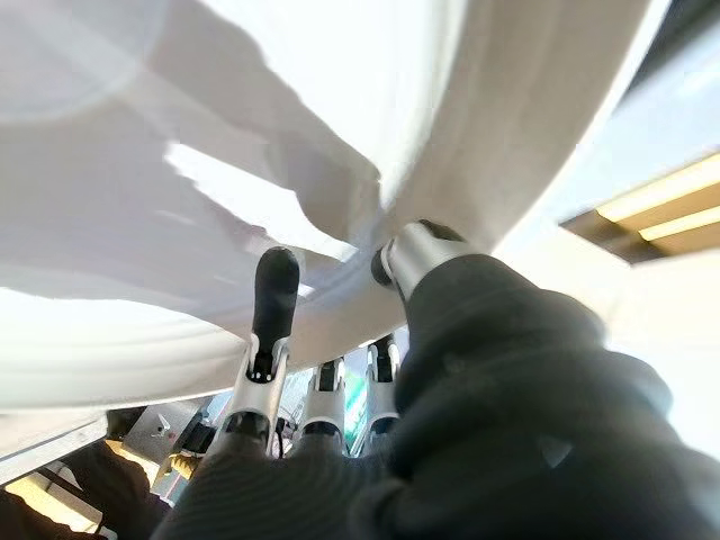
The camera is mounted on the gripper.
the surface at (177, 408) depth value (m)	1.61
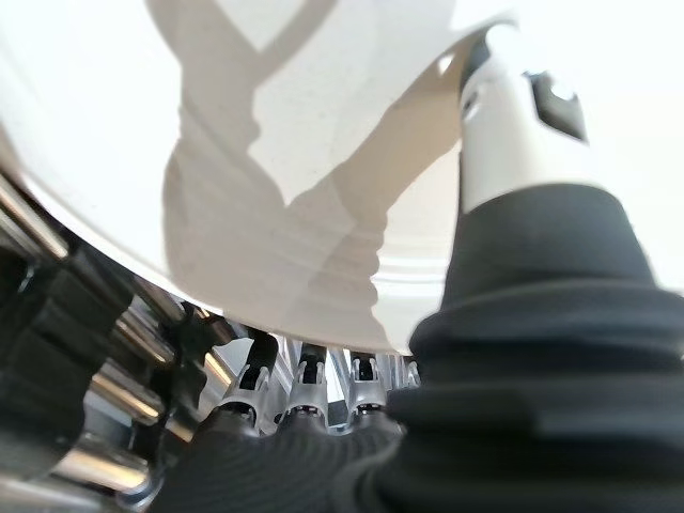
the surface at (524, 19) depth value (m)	0.09
